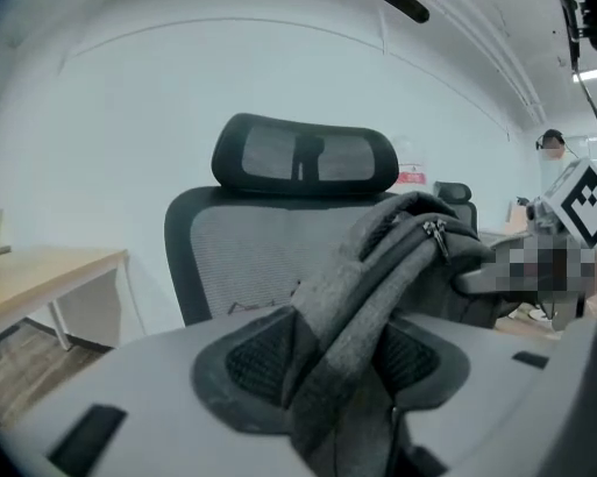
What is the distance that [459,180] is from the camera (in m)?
1.008

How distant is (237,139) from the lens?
26.3 cm

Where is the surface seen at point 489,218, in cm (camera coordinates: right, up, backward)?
(195.3, 17.4, -117.5)

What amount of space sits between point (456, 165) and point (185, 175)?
1.809 meters

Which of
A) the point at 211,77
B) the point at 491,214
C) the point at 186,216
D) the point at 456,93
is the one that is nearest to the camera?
the point at 186,216

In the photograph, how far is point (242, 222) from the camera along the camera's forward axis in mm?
288

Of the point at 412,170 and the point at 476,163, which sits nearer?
the point at 412,170

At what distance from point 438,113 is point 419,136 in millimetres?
371

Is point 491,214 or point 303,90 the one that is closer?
point 303,90

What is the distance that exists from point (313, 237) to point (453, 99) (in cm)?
187.0

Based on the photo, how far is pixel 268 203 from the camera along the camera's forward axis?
1.002 feet

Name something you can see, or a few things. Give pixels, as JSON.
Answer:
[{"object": "chair", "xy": [247, 256]}, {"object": "bag", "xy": [357, 297]}]

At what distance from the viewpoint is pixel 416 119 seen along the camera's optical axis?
86.5 centimetres

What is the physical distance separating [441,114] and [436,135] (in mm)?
234

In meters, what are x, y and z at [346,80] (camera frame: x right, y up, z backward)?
(0.239, 0.907, -0.761)

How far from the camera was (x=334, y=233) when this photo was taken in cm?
31.6

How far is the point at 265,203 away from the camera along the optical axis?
0.304m

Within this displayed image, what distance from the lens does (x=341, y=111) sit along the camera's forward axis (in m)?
0.793
